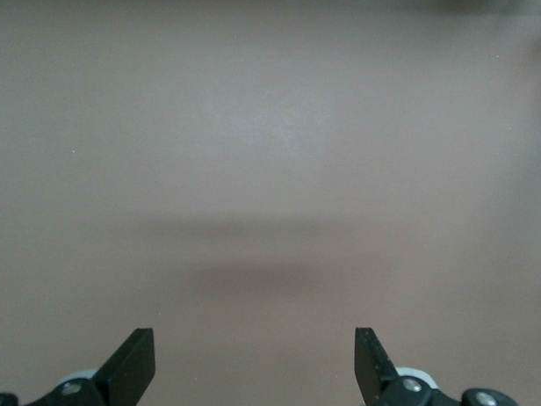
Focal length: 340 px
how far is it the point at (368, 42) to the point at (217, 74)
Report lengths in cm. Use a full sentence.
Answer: The distance separating the point at (368, 42) and the point at (217, 74) is roughly 23.5 centimeters.
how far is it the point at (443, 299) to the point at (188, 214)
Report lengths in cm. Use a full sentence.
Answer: The distance separating the point at (443, 299) and the point at (188, 214) is roughly 44.5 centimeters.
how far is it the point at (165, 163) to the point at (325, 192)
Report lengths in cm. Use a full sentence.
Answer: The distance separating the point at (165, 163) and the point at (325, 192) is roughly 25.2 centimeters.
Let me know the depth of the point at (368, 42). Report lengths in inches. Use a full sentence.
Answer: The depth of the point at (368, 42) is 20.3 inches.
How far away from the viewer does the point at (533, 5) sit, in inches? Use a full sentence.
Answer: Seen from the camera, the point at (533, 5) lies at a depth of 20.4 inches.
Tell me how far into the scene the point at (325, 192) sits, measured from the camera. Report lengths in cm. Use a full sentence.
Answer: The distance between the lens and the point at (325, 192) is 53.7 centimeters.
